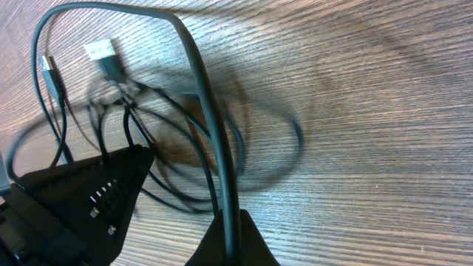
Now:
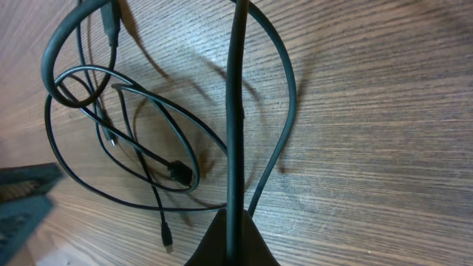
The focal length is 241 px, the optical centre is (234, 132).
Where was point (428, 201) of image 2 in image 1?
out of view
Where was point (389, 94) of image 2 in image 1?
out of view
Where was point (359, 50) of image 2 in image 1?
out of view
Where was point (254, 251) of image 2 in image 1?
on the gripper
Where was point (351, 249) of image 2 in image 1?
out of view
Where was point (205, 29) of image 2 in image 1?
out of view
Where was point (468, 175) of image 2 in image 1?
out of view
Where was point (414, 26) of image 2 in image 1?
out of view
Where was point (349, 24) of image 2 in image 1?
out of view
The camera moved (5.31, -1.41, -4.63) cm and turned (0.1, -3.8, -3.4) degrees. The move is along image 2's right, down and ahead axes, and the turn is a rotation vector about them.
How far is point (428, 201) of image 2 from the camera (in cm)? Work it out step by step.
In image 1: out of view, so can't triangulate
Depth: about 11.7 cm
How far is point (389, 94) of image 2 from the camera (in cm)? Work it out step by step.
In image 1: out of view, so can't triangulate
Depth: about 11.3 cm
